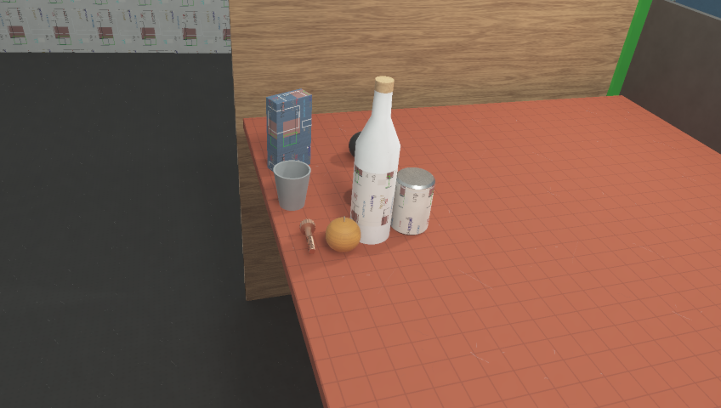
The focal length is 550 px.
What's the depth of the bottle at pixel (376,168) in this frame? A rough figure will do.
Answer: 0.92 meters
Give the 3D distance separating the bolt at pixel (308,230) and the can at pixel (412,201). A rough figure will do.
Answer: 0.20 meters
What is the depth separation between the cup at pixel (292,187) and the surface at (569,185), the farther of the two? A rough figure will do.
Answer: 0.20 meters
